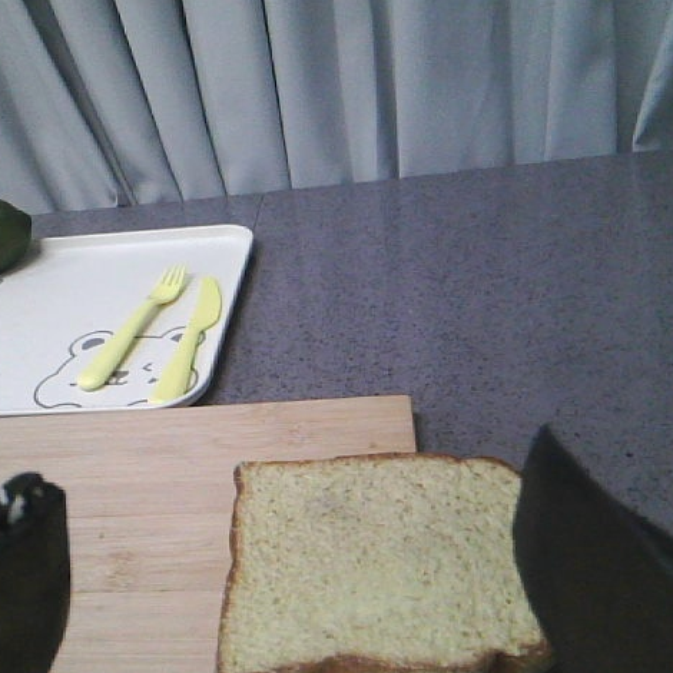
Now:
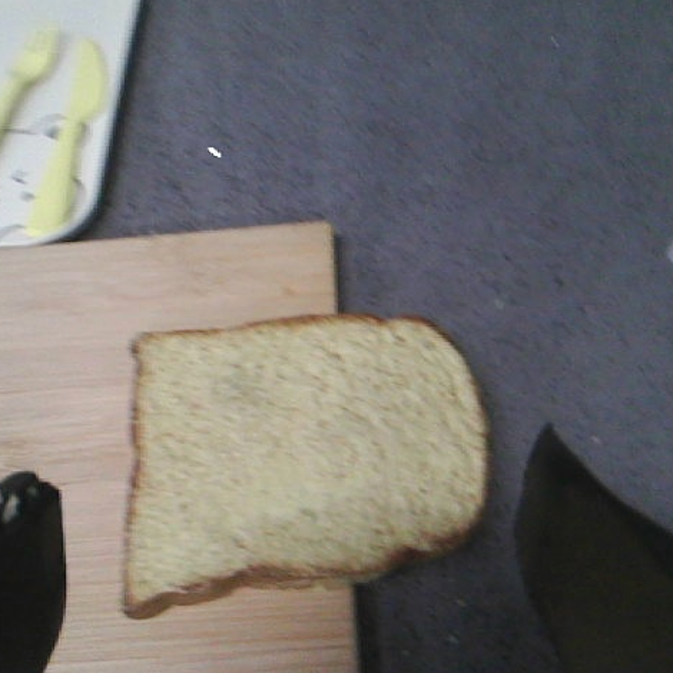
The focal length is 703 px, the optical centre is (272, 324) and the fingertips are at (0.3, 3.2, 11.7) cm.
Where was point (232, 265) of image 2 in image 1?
[323, 425]
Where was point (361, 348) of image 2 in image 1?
[441, 480]
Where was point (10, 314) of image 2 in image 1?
[130, 456]
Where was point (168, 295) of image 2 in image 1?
[266, 446]
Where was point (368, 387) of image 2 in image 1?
[450, 511]
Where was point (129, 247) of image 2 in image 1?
[235, 410]
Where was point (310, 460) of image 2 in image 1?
[396, 567]
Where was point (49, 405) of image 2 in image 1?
[157, 527]
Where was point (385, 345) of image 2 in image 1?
[464, 479]
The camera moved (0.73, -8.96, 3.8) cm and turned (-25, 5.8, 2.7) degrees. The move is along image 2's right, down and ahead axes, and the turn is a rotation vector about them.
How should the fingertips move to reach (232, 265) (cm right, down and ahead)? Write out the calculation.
In image 1: (323, 425)
Lens distortion: small
Without the rotation = (323, 425) rotated by (25, -5.8, -2.7) degrees = (248, 110)
Disparity in y = 110 - 265 = -155 px
Pixels from centre = 110 - 324 = -214 px
Depth = (focal length × move down - pixels from centre × move ahead) / disparity = (703 × (-8.96) - (-214) × 3.8) / (-155) = (-6298.88 - (-813.2)) / (-155) = -5485.68 / (-155) = 35.4 cm
Right of the camera = (x - centre x) × depth / focal length = (232 - 272) × 35.4 / 703 = -2.0 cm
Down from the camera = (y - centre y) × depth / focal length = (265 - 324) × 35.4 / 703 = -3.0 cm
From the fingertips = (right, down, depth) - fingertips = (-2.0, -3.0, 35.4) - (0.3, 3.2, 11.7) = (-2.3, -6.2, 23.7) cm
Between the fingers? no
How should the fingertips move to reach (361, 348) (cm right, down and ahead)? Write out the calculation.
In image 1: (441, 480)
Lens distortion: small
Without the rotation = (441, 480) rotated by (25, -5.8, -2.7) degrees = (366, 162)
Disparity in y = 162 - 348 = -186 px
Pixels from centre = 162 - 324 = -162 px
Depth = (focal length × move down - pixels from centre × move ahead) / disparity = (703 × (-8.96) - (-162) × 3.8) / (-186) = (-6298.88 - (-615.6)) / (-186) = -5683.28 / (-186) = 30.6 cm
Right of the camera = (x - centre x) × depth / focal length = (361 - 272) × 30.6 / 703 = 3.9 cm
Down from the camera = (y - centre y) × depth / focal length = (348 - 324) × 30.6 / 703 = 1.0 cm
From the fingertips = (right, down, depth) - fingertips = (3.9, 1.0, 30.6) - (0.3, 3.2, 11.7) = (3.6, -2.2, 18.9) cm
Between the fingers? no
